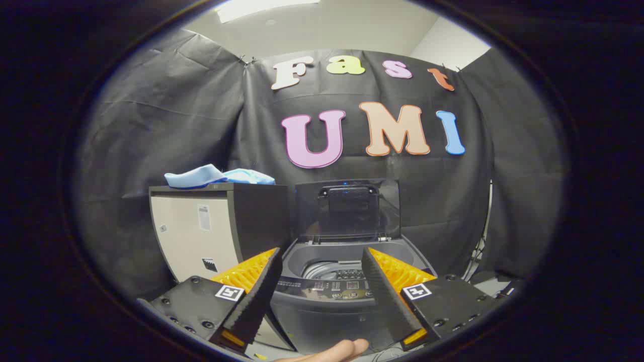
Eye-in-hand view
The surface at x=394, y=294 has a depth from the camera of 6.8 centimeters.
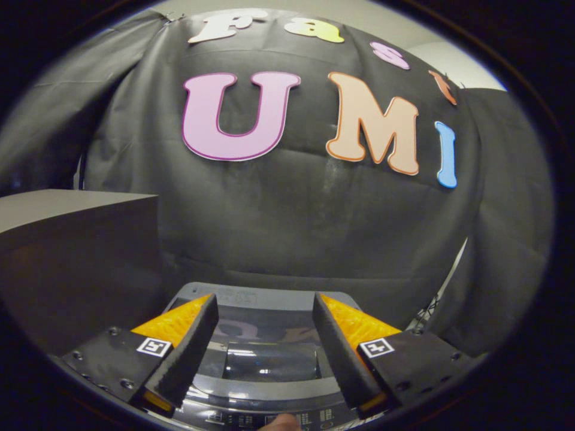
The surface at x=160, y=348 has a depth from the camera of 5.3 centimeters.
